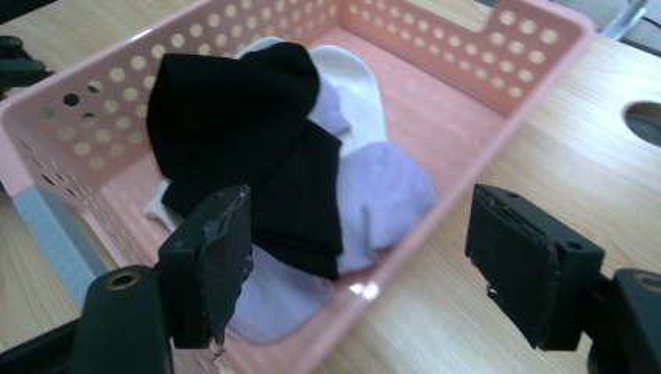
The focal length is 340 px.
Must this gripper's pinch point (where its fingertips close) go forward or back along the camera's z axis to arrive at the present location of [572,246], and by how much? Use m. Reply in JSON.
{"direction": "back", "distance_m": 0.046}

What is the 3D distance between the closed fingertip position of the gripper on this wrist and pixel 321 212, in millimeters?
75

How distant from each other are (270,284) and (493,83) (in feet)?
0.737

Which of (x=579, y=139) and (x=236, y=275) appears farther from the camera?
(x=579, y=139)

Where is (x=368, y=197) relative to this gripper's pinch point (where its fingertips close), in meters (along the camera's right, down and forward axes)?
(0.017, 0.000, 0.114)

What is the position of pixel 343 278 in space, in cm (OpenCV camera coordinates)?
(0.8, 5.6, 20.8)

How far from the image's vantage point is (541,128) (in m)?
0.268

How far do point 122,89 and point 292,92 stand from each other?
0.114 metres

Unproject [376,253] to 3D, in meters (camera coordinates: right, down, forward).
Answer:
(0.027, 0.038, 0.193)

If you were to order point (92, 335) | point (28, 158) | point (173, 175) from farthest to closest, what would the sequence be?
point (173, 175), point (28, 158), point (92, 335)

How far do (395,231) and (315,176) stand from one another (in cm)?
5.7

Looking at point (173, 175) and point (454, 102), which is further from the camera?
point (454, 102)

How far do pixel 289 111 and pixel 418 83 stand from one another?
0.144 meters

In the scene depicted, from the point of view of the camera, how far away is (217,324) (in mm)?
73

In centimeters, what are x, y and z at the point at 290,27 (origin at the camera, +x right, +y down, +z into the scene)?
(-3.4, -13.9, 29.4)

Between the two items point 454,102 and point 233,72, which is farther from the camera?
point 454,102

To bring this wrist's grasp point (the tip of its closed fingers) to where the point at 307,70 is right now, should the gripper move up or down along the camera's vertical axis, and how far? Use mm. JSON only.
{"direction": "up", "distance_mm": 79}

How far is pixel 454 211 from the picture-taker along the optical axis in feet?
0.764

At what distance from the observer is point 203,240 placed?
70 mm

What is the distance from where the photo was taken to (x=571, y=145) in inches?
10.17

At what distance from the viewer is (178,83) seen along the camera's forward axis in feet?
0.622

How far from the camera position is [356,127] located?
0.868 ft

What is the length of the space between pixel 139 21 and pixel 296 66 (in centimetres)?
25.5

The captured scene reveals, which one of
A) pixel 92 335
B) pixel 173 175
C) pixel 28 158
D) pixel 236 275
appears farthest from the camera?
pixel 173 175

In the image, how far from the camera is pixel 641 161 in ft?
0.818

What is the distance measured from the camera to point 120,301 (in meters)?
0.059

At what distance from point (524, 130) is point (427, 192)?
107 mm
